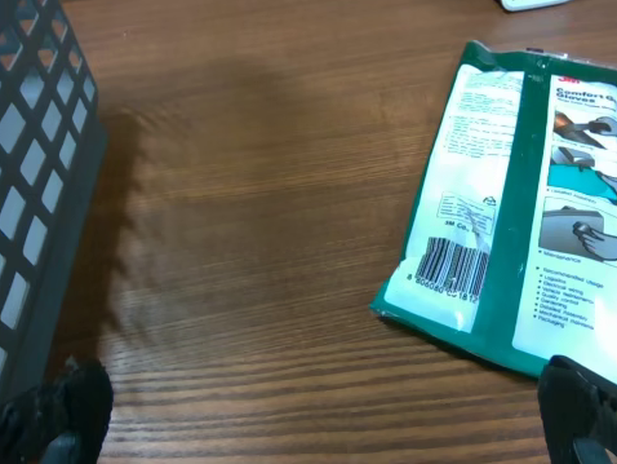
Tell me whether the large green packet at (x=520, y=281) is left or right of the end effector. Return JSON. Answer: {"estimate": "right"}
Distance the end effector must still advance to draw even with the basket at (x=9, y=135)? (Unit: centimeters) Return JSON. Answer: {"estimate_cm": 14}
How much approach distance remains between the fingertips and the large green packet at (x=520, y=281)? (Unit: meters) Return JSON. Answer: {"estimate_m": 0.12}
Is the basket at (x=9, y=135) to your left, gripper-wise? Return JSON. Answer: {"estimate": true}
